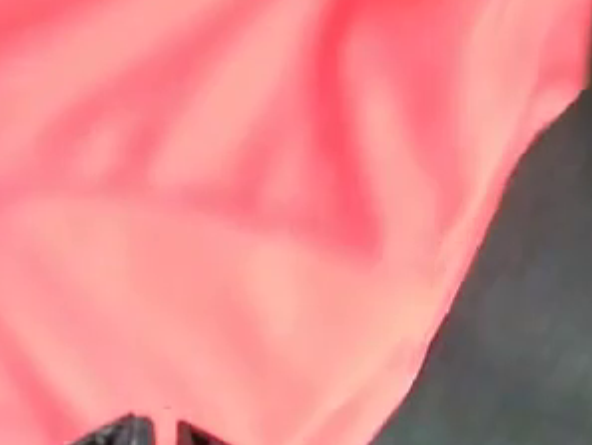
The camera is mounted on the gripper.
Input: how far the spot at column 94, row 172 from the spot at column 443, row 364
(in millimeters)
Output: About 103 millimeters
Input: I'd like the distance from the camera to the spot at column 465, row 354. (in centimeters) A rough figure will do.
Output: About 24 centimeters
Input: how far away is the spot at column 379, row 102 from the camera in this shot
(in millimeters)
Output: About 217 millimeters
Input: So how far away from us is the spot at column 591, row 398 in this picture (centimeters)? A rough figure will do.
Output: About 24 centimeters
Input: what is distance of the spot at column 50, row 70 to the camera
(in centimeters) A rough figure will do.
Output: About 21 centimeters
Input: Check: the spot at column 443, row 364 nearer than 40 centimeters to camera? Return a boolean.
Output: True
